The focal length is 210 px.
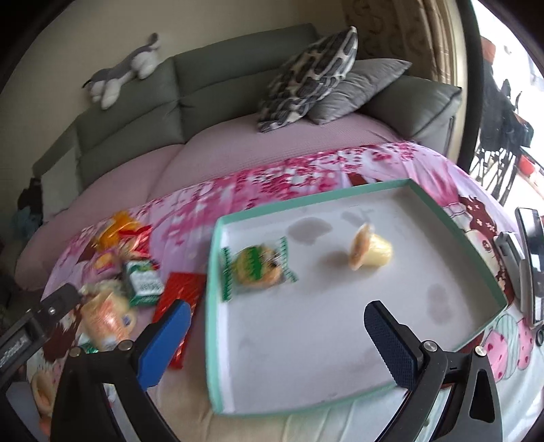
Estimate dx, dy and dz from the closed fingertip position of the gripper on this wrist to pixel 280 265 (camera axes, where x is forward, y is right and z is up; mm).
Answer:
(78, 4, 11)

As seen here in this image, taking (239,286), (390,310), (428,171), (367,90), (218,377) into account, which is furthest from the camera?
(367,90)

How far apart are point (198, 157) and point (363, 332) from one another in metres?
0.55

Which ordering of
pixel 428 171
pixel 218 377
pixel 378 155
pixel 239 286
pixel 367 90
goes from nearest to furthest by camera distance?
pixel 218 377 < pixel 239 286 < pixel 428 171 < pixel 378 155 < pixel 367 90

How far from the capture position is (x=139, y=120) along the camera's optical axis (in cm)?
77.7

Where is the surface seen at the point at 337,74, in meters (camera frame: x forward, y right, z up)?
(0.410, 0.165, 0.439)

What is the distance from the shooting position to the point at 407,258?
0.656 ft

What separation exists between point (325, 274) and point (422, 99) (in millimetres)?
586

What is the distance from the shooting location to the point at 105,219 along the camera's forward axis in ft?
1.40

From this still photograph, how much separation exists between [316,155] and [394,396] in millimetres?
425

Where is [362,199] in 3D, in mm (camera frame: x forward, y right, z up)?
(271, 122, 57)

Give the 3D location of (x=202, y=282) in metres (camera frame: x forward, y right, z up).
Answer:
(0.228, -0.085, -0.049)

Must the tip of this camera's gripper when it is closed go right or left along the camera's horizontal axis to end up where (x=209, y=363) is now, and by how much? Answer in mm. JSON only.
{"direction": "left", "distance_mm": 54}

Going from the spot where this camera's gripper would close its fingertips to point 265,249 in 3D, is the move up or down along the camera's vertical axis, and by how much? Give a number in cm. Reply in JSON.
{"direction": "up", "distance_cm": 2.6}

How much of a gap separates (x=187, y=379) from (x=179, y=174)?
48.2cm

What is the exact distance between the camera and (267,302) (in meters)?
0.20

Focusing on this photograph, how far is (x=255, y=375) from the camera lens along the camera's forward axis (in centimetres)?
15.3

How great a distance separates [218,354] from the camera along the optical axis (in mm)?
161

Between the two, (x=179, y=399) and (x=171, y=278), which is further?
(x=171, y=278)

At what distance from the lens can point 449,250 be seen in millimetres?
188

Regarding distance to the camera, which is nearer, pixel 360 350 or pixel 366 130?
pixel 360 350

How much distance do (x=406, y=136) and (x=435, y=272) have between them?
1.462ft

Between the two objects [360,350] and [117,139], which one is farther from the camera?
[117,139]

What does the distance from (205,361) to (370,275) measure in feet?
0.61

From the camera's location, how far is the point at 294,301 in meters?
0.20

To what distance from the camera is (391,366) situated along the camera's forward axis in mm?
68

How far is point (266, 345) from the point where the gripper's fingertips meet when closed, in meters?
0.07
